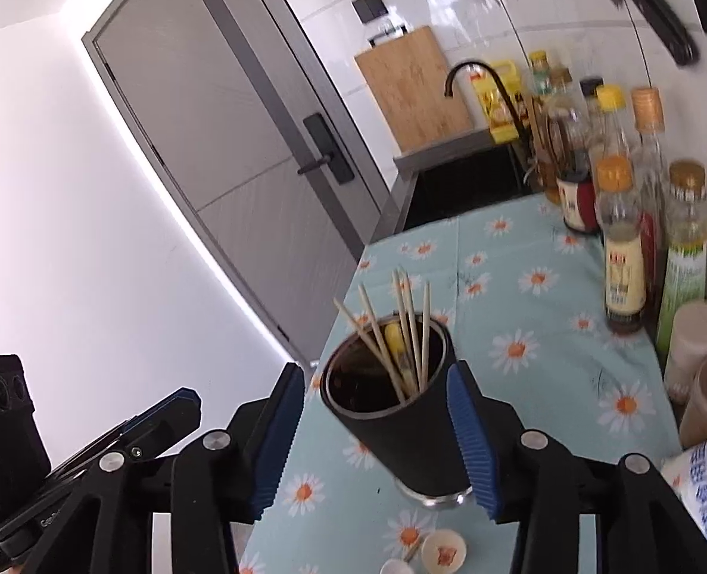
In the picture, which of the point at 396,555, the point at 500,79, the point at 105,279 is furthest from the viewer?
the point at 105,279

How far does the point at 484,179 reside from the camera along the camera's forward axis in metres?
1.046

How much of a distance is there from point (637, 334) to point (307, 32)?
3.871 ft

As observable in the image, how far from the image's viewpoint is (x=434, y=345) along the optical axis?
281 millimetres

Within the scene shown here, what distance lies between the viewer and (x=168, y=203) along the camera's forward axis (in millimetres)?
1540

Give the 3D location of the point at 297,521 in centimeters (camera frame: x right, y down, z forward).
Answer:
(-6.8, 26.9, 35.6)

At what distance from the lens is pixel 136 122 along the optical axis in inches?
51.34

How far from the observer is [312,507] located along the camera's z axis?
1.193 feet

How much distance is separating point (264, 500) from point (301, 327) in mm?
1808

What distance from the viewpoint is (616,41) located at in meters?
0.262

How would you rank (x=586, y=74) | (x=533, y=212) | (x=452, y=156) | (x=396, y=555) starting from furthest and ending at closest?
(x=452, y=156), (x=533, y=212), (x=586, y=74), (x=396, y=555)

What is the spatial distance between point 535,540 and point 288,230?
4.967 ft

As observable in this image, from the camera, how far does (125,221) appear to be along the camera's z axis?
1338 millimetres

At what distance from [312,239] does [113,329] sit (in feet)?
2.994

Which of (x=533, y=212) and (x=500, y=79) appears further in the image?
(x=500, y=79)

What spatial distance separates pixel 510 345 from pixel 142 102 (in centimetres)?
162.5

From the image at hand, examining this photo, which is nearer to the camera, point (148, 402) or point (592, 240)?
point (592, 240)

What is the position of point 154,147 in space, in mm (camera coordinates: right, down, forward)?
(-893, -609, 1372)

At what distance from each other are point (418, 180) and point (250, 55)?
743 mm

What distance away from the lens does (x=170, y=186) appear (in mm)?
1478

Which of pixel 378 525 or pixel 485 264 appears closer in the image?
pixel 378 525

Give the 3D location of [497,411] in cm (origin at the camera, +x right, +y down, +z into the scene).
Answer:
(3.9, 3.4, 9.0)

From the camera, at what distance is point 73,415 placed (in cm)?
98.4
